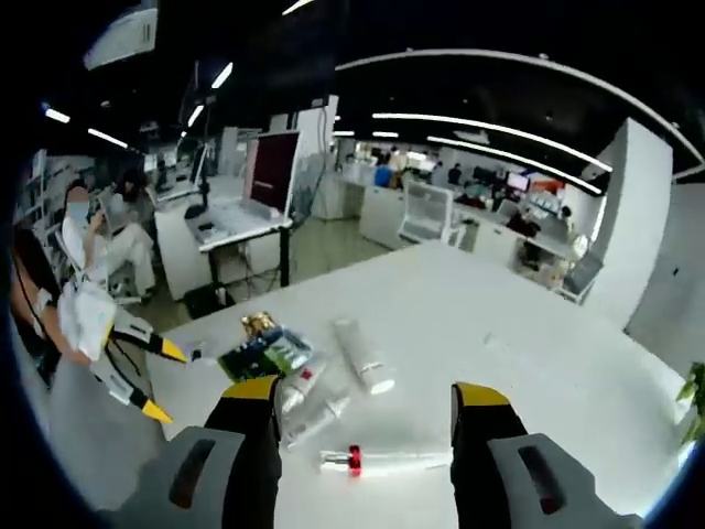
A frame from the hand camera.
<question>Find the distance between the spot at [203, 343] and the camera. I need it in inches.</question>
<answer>14</answer>
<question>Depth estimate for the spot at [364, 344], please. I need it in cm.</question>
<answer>40</answer>
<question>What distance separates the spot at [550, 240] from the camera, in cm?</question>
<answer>216</answer>
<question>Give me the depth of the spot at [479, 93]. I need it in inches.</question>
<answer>99</answer>
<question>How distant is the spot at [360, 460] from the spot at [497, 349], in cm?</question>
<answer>39</answer>
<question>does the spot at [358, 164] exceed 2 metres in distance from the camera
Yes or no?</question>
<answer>yes</answer>
